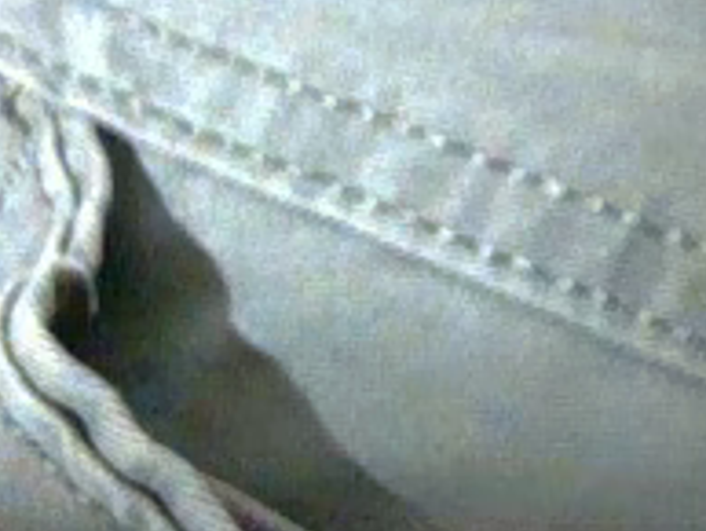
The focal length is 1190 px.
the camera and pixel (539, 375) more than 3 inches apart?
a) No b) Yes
b
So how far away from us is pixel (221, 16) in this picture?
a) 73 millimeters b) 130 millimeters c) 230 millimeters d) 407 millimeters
b
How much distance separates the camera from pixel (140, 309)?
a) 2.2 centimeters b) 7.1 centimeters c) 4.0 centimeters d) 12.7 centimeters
d
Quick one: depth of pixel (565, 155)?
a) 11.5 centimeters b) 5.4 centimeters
a
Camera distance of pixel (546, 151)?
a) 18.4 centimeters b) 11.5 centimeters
b
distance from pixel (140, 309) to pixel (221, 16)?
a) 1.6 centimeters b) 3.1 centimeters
b
